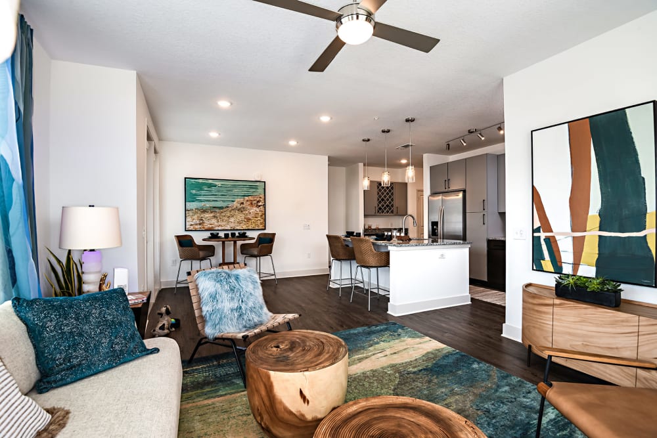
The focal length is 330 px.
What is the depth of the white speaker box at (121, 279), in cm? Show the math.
Endpoints: (127, 268), (126, 293)
True size ~ 19.3 cm
Apparent size = sqrt((127 - 126)**2 + (293 - 268)**2) = 25 px
Depth = focal length * true size / apparent size = 330 * 19.3 / 25 = 254.8 cm
